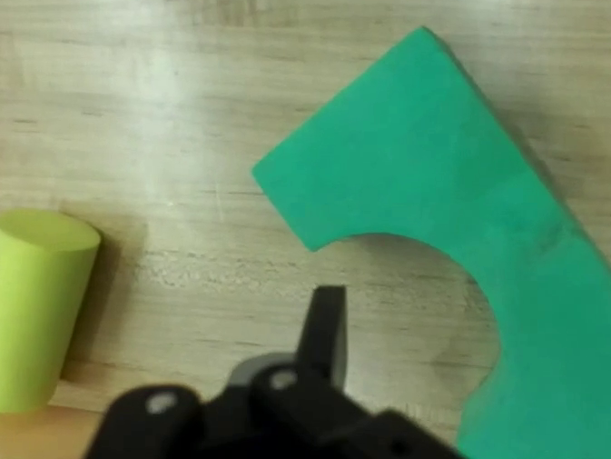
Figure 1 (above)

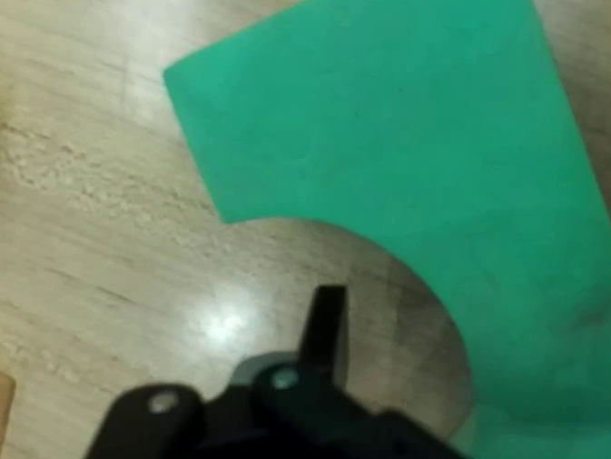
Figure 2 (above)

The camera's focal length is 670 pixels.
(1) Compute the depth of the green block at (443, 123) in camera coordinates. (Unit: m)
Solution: 0.131
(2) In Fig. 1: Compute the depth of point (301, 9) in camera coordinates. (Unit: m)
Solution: 0.256
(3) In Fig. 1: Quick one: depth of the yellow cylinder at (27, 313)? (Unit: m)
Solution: 0.281
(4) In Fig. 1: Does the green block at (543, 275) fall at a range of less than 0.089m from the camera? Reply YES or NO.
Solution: NO
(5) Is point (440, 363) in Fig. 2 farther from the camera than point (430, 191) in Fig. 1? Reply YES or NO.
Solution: NO
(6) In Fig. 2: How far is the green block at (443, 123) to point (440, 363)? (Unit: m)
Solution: 0.075
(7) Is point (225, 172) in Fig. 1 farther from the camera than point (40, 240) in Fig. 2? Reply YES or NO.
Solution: YES
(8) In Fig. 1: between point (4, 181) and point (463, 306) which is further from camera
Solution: point (4, 181)
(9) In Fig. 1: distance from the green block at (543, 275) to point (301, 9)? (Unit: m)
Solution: 0.135
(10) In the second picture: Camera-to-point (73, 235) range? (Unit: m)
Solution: 0.214
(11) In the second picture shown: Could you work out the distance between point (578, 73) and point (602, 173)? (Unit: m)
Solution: 0.025
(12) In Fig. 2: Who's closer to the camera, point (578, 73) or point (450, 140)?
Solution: point (450, 140)
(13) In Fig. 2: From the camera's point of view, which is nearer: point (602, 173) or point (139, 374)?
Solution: point (602, 173)
